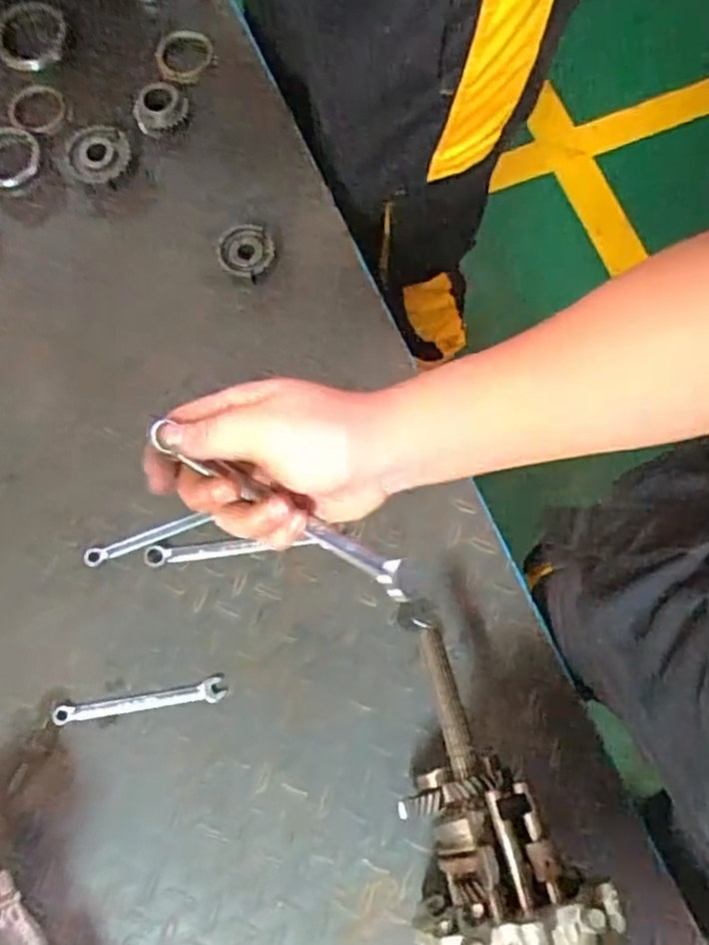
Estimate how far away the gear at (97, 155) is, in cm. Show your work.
Opposite edges: (63, 156), (132, 156)
True span across the view ≈ 7.3 cm
Apparent span = 132 − 63 = 69 px
Focal length ≈ 730 px
Depth = focal length × true span / apparent span = 730 × 7.3 / 69 = 77.2 cm
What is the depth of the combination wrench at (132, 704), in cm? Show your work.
Opposite edges: (51, 720), (227, 686)
True span across the view ≈ 15.5 cm
Apparent span = √((227 − 51)² + (720 − 686)²) = 179 px
Depth = focal length × true span / apparent span = 730 × 15.5 / 179 = 63.2 cm
